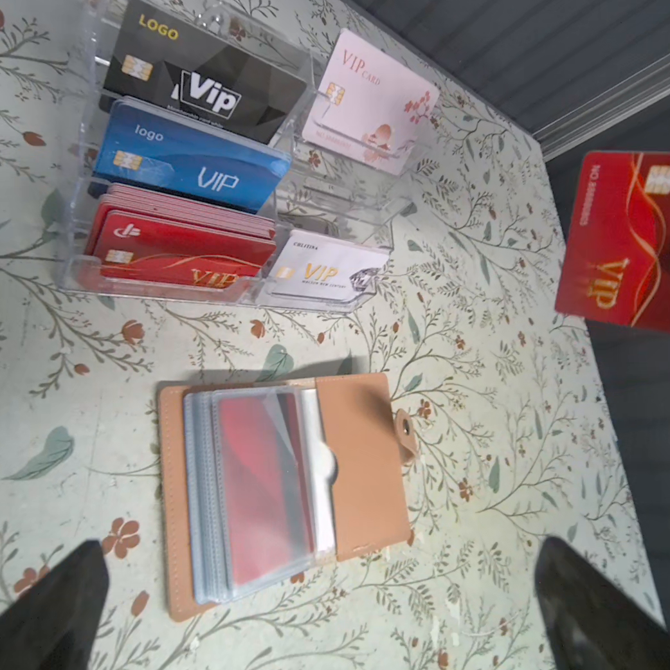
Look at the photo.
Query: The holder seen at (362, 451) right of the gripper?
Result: yes
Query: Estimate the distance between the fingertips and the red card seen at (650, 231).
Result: 18.1 centimeters
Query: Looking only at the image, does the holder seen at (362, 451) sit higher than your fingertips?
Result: yes
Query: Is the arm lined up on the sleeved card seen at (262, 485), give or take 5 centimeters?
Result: no
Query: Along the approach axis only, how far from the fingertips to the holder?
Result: 15.6 centimeters
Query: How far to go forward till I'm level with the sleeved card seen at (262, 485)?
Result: 11.2 centimeters
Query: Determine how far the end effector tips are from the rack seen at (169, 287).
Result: 17.7 centimeters
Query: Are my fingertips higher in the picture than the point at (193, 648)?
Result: yes
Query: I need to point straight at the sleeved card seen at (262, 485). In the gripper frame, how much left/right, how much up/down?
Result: left by 2.8 centimeters, then down by 9.6 centimeters
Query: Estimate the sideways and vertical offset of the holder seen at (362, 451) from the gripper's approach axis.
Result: right by 3.2 centimeters, then down by 11.4 centimeters
